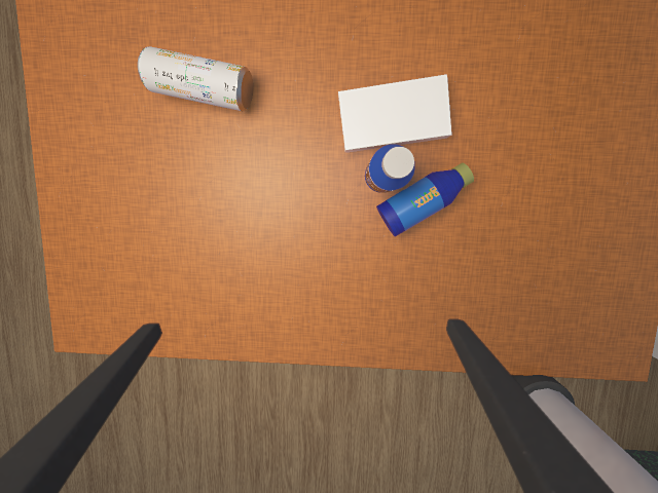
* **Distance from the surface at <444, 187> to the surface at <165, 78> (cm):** 37.6
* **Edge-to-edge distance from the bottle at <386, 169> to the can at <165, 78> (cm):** 18.0
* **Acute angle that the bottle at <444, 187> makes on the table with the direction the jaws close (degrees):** 31
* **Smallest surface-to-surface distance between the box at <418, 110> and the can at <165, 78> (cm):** 11.7
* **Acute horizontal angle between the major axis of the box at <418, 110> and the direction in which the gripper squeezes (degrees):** 7
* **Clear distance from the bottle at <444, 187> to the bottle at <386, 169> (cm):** 0.7
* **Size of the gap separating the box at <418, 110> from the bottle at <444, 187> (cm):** 3.9
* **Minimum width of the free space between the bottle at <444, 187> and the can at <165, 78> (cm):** 21.9
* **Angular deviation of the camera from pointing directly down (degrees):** 9
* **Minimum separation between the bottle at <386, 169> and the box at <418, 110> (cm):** 1.2
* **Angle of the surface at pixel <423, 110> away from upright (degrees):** 90
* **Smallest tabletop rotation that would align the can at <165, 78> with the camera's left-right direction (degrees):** 12
